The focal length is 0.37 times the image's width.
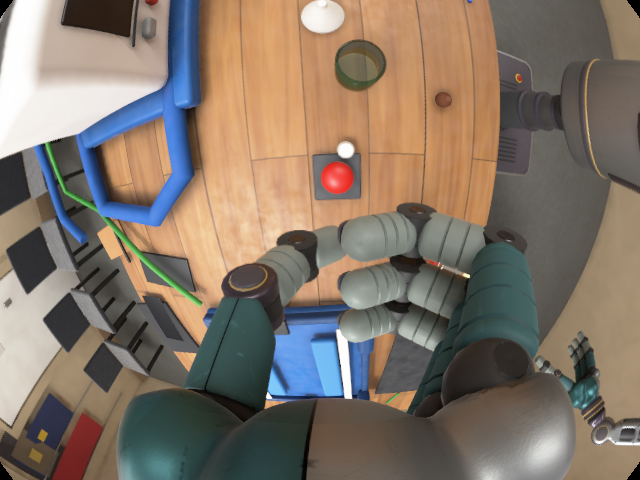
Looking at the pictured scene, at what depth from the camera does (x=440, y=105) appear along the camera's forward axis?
39.8cm

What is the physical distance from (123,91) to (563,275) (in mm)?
3214

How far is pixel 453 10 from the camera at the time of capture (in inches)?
11.29

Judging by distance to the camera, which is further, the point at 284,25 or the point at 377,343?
the point at 377,343

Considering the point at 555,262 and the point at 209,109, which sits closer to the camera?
the point at 209,109

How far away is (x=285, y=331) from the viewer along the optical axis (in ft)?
2.083

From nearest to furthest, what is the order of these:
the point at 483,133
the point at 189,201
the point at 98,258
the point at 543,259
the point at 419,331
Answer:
the point at 419,331, the point at 483,133, the point at 189,201, the point at 543,259, the point at 98,258

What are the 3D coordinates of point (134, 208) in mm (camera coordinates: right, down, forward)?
(-507, -86, 498)

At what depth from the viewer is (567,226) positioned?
1.245 m

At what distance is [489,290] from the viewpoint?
6.7cm

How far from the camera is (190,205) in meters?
0.546

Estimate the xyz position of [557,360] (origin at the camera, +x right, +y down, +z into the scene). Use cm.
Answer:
(309.5, 157.0, 161.8)

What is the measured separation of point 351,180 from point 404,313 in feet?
1.208

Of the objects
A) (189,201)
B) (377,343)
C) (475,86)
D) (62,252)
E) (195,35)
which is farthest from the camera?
(62,252)

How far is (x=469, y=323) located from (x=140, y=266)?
0.906 meters

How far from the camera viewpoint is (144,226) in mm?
581

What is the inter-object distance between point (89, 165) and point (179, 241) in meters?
0.394

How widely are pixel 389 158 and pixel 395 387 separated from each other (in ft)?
3.153

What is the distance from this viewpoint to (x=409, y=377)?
841 mm

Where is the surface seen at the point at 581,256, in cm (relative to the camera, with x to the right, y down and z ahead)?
(279.3, 17.6, 136.8)

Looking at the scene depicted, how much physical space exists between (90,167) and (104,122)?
158 millimetres

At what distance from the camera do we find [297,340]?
0.707 metres

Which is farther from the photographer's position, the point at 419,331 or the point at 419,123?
the point at 419,123
